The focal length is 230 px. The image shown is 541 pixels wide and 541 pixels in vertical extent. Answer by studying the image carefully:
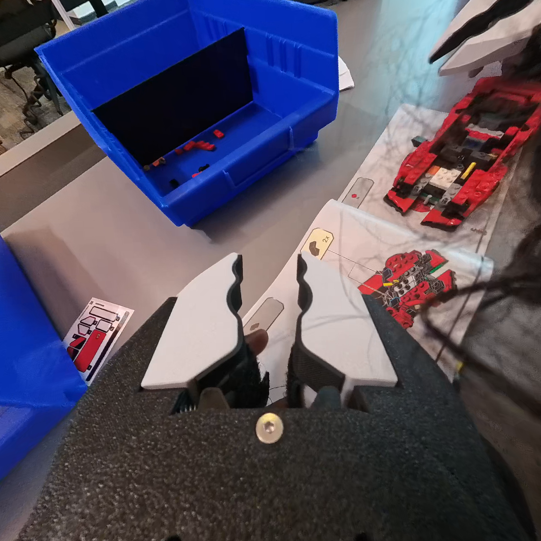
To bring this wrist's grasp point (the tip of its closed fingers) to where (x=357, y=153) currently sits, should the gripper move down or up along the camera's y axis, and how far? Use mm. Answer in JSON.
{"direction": "up", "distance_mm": 122}

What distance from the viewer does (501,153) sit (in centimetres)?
20.2

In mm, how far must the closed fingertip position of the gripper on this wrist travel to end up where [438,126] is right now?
259

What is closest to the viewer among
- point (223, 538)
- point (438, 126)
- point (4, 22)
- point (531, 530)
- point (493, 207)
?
point (223, 538)

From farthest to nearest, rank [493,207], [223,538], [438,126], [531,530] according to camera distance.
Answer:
[438,126] > [493,207] > [531,530] > [223,538]

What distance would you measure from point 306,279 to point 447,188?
182 mm

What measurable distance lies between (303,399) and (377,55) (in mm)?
462

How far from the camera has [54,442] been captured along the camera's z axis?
17.0 cm

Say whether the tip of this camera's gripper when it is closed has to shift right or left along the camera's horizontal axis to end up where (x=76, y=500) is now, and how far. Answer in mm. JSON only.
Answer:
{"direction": "left", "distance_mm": 36}

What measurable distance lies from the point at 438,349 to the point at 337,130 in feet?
0.84

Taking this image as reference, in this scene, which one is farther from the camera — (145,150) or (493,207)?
(145,150)

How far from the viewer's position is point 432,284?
155mm

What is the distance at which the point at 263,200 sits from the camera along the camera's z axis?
0.805 ft

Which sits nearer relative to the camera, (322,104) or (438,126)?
(322,104)

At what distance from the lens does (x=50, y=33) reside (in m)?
1.58

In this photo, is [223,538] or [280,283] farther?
[280,283]

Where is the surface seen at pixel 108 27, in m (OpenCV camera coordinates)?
(-0.206, -0.310, 0.289)

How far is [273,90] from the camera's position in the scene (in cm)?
28.4

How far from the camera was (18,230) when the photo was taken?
288mm

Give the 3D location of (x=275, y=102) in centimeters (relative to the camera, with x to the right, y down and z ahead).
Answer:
(0.7, -21.6, 29.3)

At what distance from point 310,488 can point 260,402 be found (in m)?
0.12

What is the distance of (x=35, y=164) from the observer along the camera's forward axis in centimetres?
35.4

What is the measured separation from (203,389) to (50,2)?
5.742 ft

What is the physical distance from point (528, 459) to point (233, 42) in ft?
1.44

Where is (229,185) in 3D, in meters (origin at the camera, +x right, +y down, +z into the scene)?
(-0.038, -0.080, 0.213)

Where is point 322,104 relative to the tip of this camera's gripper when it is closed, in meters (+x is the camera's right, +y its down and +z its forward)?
(0.051, -0.152, 0.076)

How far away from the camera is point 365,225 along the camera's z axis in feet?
0.61
